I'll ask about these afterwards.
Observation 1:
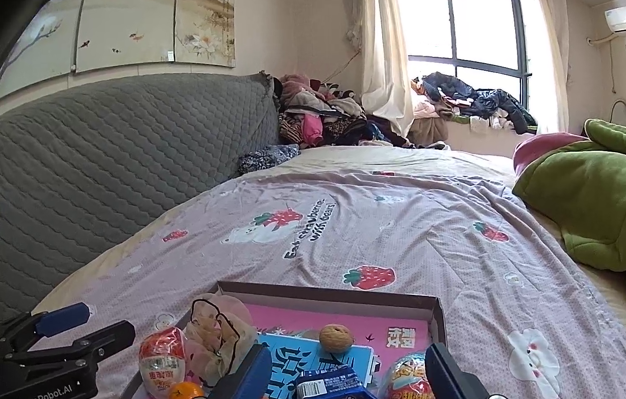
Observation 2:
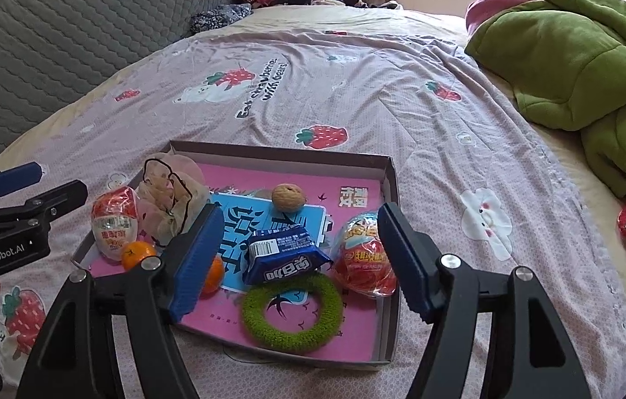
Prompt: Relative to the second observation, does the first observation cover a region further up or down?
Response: Up

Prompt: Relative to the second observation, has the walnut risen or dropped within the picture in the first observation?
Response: Dropped

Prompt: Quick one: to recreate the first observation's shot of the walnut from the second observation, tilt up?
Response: Yes

